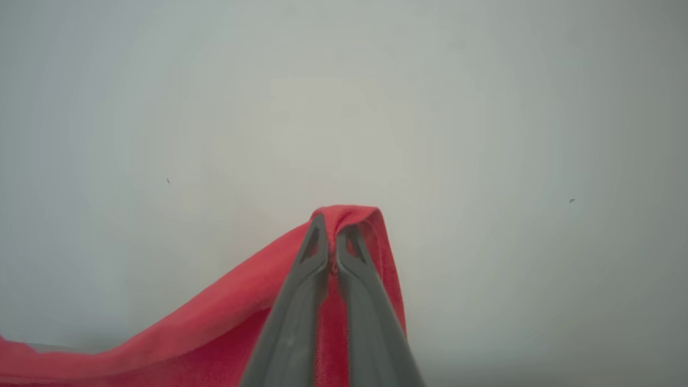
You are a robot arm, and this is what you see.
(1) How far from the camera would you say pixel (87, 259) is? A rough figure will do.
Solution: Roughly 0.48 meters
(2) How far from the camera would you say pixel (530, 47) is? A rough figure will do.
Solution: Roughly 0.30 meters
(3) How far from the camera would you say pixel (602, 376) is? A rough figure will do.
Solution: Roughly 0.36 meters
